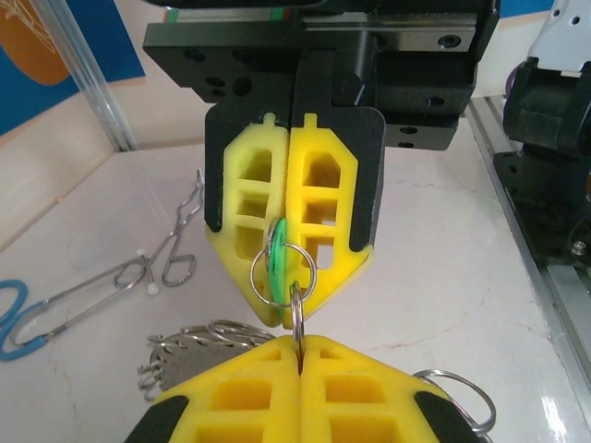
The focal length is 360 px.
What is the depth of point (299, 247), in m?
0.104
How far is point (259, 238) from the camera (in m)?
0.116
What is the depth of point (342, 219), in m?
0.101
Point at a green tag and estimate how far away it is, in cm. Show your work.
Pixel: (278, 251)
Opposite edges: (277, 222), (277, 302)
Size in the image = 302 - 222 = 80 px
Physical size ≈ 2.4 cm
Depth = focal length × physical size / size in the image = 360 × 2.4 / 80 = 10.8 cm
